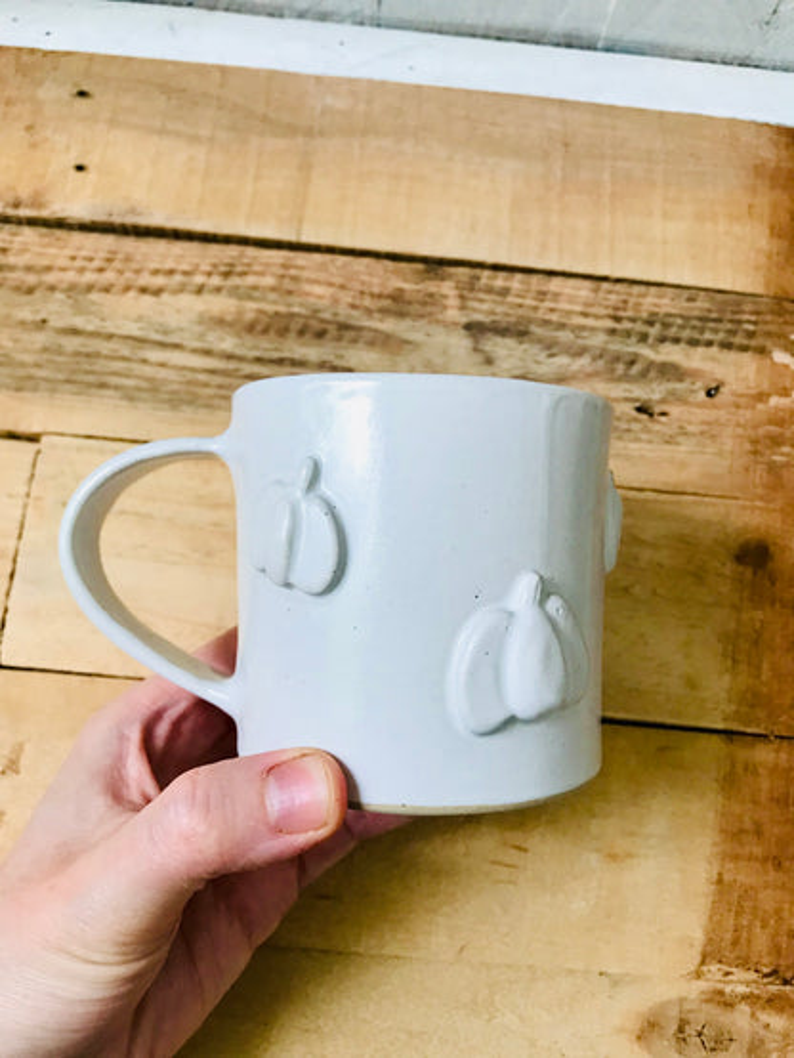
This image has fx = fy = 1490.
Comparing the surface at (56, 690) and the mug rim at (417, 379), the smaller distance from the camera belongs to the mug rim at (417, 379).
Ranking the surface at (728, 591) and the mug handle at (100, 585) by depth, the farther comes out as the surface at (728, 591).
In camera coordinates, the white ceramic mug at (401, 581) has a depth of 332 millimetres.
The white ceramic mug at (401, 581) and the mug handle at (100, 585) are 88 millimetres apart.
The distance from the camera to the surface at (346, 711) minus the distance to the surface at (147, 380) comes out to -110 millimetres.
